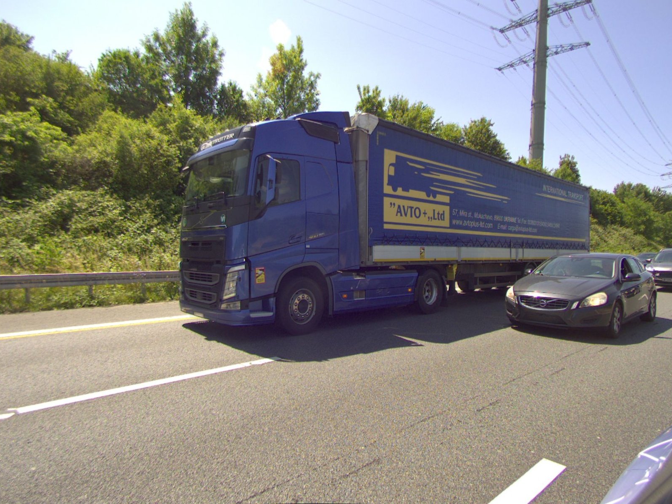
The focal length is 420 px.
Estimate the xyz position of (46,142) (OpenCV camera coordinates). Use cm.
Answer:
(-1109, -403, 1546)

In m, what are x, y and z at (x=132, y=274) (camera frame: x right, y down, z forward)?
(-5.53, 0.59, 11.14)

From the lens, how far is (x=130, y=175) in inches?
643

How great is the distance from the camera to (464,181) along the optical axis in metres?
10.7

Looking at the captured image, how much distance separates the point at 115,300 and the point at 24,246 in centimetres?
372

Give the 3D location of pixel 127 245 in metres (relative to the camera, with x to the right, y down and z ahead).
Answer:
(-7.09, -0.23, 13.92)

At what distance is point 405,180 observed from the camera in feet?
29.5

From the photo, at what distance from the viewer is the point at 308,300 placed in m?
7.32

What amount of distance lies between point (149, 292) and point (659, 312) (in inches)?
501

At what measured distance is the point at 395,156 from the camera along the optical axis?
8707 mm

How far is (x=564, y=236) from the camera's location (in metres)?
15.4

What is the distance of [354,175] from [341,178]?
38 cm

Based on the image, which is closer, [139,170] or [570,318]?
[570,318]

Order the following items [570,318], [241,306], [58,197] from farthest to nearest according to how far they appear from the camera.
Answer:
[58,197] > [570,318] > [241,306]

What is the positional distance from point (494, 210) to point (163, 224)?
11944 mm

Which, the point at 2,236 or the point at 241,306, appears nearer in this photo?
the point at 241,306

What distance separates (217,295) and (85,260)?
7491mm

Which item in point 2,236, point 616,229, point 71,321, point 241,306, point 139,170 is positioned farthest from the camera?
point 616,229

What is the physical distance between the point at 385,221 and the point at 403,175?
1.15 meters

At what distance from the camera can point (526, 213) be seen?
13097mm

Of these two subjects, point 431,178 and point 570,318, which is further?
point 431,178

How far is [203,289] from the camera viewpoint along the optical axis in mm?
7767

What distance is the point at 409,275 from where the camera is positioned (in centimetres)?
915
